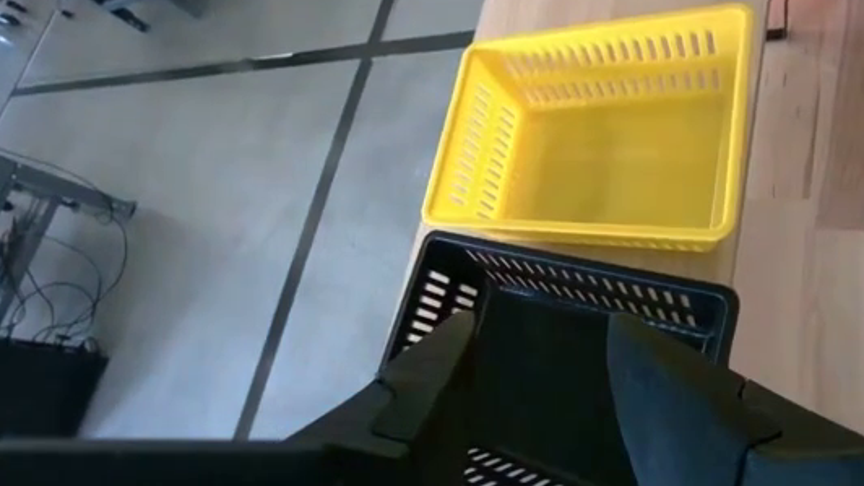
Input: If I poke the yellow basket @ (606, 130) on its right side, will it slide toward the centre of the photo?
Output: yes
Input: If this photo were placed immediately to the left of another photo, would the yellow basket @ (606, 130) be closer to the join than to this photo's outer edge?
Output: yes
